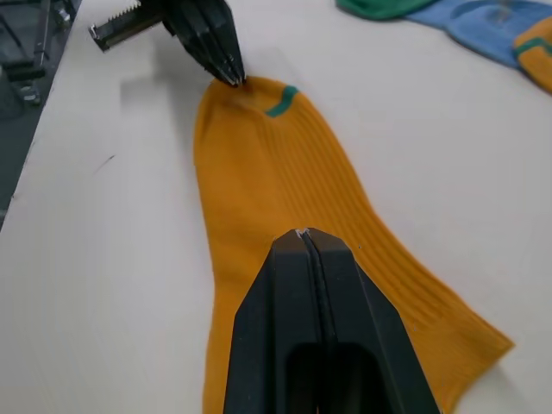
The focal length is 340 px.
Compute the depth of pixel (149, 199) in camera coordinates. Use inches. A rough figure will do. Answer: 6 in
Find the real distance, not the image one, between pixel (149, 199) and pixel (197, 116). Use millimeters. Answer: 63 mm
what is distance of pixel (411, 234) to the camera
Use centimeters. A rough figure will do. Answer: 14 cm
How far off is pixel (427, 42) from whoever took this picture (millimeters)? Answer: 255 mm
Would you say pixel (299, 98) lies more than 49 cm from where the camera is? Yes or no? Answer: No
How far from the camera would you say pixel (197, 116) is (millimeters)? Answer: 189 mm
